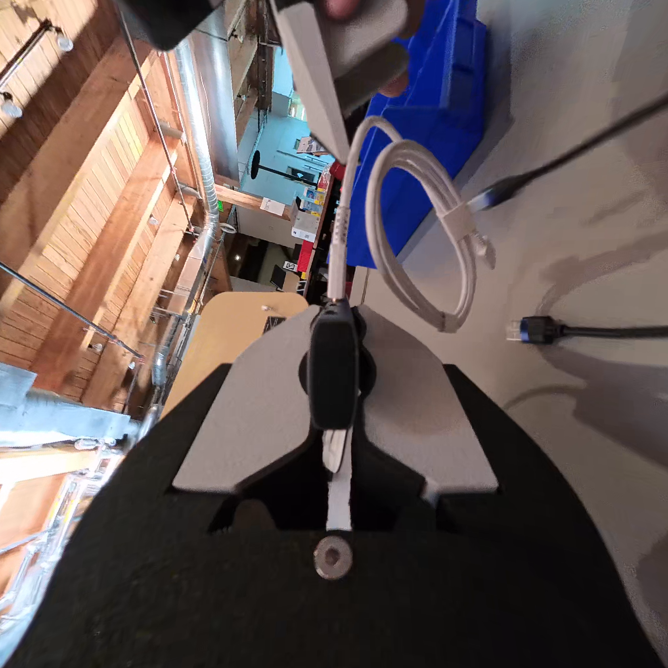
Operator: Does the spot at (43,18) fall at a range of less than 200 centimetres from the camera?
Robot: no
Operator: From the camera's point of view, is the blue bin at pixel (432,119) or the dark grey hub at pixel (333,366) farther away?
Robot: blue bin
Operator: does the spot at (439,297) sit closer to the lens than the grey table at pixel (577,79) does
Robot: no
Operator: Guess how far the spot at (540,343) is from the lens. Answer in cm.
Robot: 16.8
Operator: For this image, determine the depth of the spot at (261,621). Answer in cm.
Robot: 4.3
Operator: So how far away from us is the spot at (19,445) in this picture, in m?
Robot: 2.624
